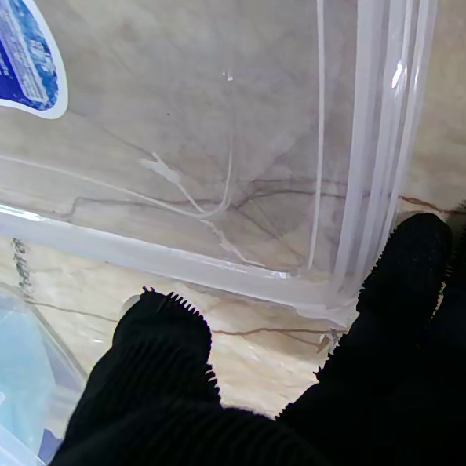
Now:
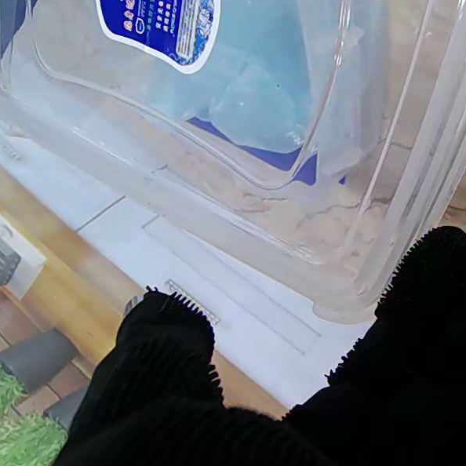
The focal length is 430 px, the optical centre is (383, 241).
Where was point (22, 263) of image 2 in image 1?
out of view
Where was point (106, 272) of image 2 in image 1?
out of view
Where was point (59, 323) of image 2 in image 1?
out of view
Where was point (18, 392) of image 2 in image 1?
out of view
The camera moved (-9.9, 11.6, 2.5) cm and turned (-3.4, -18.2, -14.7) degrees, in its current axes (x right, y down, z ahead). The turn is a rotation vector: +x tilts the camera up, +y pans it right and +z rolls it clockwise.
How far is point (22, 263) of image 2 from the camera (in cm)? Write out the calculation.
Match in image 1: out of view, so can't triangulate
Depth by eye ≈ 45.4 cm
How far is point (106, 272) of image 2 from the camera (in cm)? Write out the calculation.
Match in image 1: out of view, so can't triangulate
Depth by eye ≈ 46.0 cm
